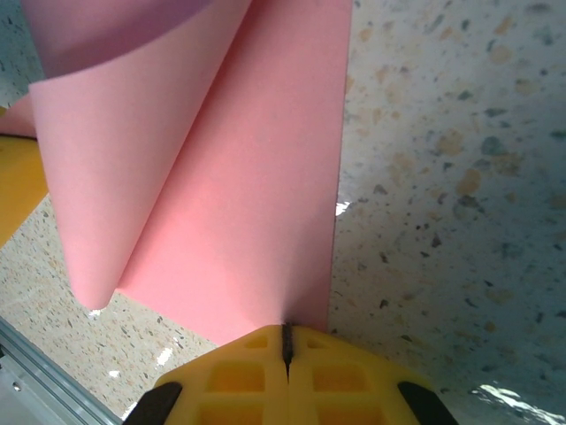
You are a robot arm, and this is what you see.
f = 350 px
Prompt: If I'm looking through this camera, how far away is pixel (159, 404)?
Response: approximately 5.7 cm

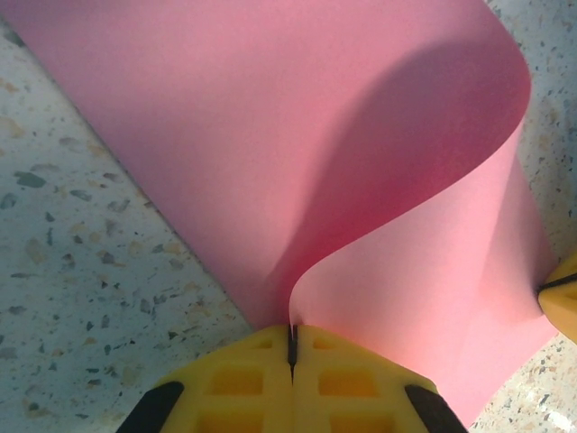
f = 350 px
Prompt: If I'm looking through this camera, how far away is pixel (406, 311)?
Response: approximately 10.4 cm

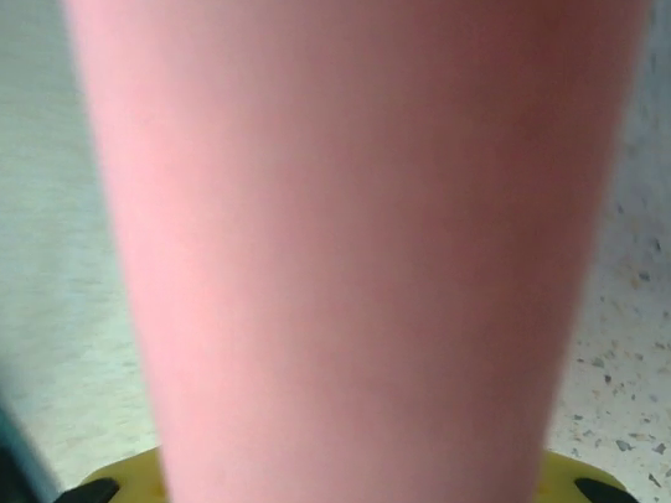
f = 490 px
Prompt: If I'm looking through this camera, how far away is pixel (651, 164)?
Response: approximately 15.5 cm

